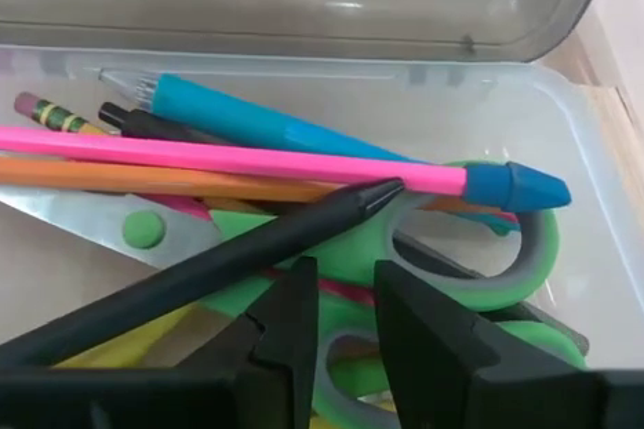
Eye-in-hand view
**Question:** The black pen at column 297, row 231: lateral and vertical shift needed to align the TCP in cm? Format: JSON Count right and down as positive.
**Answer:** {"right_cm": -1.2, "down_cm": -1.3}

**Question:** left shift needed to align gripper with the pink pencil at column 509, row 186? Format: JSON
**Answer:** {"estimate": false}

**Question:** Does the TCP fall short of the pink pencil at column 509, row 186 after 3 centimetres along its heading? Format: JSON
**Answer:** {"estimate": false}

